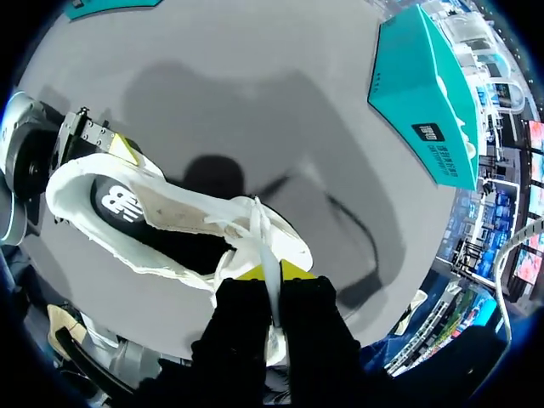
**Depth of point 218,63 from the viewer? In inches, please.**
6.9in

**Depth of point 277,69 from the viewer? In inches, please.**
7.8in

**Depth of point 312,249 from the viewer? In inches, please.**
10.2in

**Depth of point 362,191 from the viewer? In inches, please.**
10.7in

**Depth of point 136,139 from the viewer? In inches, please.**
6.4in

**Depth of point 382,136 from the viewer? In inches, please.**
10.6in

